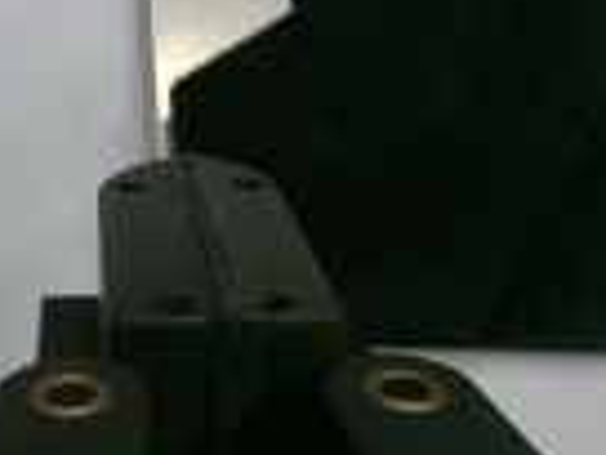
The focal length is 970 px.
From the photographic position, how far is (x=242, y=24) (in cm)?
20.3

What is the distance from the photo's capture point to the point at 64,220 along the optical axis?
16.6cm

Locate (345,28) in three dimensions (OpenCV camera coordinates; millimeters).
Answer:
(8, -41, 210)

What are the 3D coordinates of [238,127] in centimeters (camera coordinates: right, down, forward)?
(-1.3, -1.9, 18.7)

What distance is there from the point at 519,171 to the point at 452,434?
134 millimetres

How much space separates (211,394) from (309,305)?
1.2 centimetres

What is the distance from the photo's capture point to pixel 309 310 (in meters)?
0.085

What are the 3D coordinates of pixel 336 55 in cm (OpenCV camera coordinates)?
(0.6, -3.5, 20.5)

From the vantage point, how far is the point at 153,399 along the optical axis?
82 millimetres

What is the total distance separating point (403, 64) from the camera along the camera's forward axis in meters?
0.209

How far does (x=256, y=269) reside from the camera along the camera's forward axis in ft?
0.299

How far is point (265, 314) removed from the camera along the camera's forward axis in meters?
0.083

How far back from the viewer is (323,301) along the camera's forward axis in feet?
0.285

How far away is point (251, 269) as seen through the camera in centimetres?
9.1

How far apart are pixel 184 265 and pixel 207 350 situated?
0.012m
